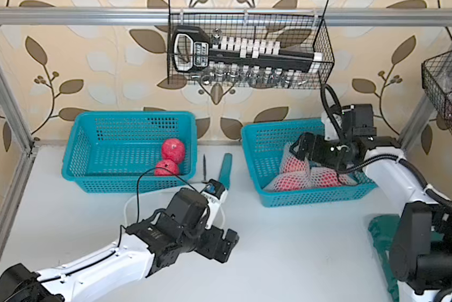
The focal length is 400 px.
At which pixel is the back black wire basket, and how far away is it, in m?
(236, 42), 0.829 m
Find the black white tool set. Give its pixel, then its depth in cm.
(194, 49), 85.1 cm
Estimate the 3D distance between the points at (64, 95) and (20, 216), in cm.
36.0
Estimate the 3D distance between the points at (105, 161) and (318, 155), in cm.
61.8
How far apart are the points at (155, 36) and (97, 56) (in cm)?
16.5
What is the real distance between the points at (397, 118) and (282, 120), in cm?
33.5
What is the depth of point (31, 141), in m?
1.267
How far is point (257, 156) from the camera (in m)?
1.193
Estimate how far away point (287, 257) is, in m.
0.981
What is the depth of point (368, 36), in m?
0.988
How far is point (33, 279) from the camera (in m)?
0.481
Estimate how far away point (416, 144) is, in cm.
121.9
